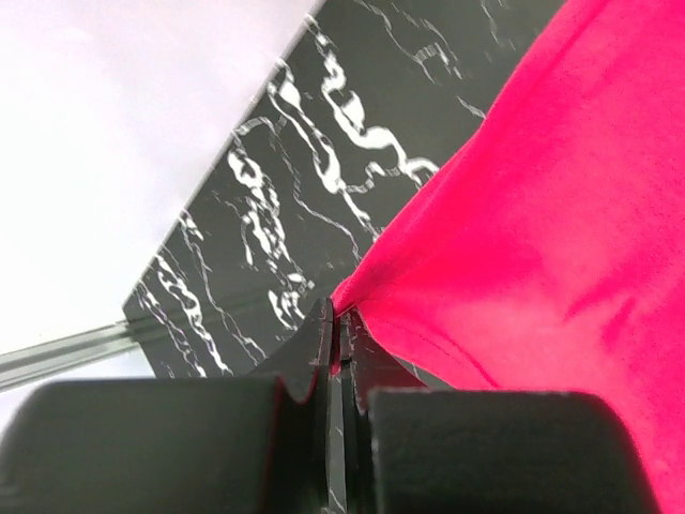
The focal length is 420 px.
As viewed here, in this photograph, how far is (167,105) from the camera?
29.6cm

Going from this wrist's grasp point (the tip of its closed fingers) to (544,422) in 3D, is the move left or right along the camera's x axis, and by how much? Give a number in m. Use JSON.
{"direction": "right", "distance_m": 0.017}

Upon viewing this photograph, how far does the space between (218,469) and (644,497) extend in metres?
0.030

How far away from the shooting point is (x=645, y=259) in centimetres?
18.2

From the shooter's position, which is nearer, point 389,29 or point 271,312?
point 389,29

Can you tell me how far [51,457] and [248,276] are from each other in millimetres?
348

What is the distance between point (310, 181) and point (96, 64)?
0.502 feet

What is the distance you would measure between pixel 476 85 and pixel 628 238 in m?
0.122

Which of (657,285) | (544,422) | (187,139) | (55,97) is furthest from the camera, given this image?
(187,139)

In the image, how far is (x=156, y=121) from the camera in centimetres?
30.3

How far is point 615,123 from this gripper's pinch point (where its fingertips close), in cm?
14.0

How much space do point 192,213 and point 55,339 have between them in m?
0.233

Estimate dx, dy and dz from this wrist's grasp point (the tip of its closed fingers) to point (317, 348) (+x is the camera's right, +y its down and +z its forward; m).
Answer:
(-0.005, 0.002, -0.049)

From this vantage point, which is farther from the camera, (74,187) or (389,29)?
(74,187)

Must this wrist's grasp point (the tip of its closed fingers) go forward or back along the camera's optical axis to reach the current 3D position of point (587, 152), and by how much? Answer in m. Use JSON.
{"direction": "forward", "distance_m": 0.029}

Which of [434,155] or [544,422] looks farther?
[434,155]

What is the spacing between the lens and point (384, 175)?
0.285m

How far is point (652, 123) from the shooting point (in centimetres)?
16.9

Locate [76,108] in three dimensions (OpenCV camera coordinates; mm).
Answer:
(-166, -94, 256)

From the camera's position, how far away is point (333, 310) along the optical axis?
0.138 meters

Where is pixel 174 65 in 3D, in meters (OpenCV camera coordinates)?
(-0.112, -0.129, 0.273)

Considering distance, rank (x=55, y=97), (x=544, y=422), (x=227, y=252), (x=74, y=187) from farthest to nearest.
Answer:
1. (x=227, y=252)
2. (x=74, y=187)
3. (x=55, y=97)
4. (x=544, y=422)

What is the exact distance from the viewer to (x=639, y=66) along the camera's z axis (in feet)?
0.539

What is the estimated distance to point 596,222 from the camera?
0.604ft

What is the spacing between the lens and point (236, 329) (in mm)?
392

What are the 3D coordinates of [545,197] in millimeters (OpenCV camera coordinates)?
(91, -29, 187)

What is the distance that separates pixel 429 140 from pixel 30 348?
46.7 cm
